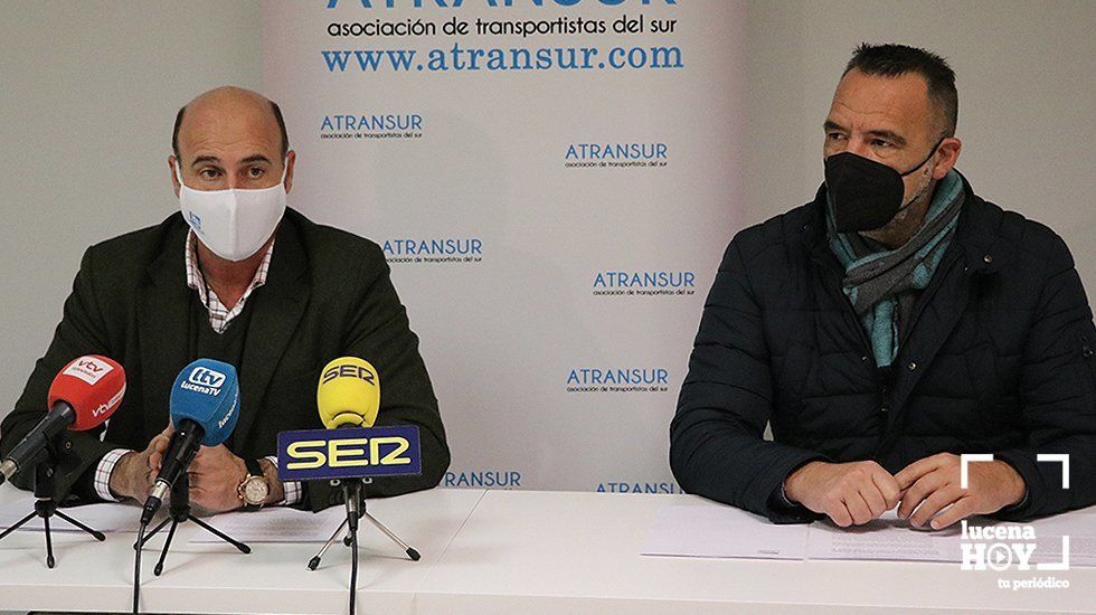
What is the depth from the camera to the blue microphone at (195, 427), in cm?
205.8
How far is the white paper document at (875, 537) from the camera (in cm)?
218.3
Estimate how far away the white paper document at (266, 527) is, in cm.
233.0
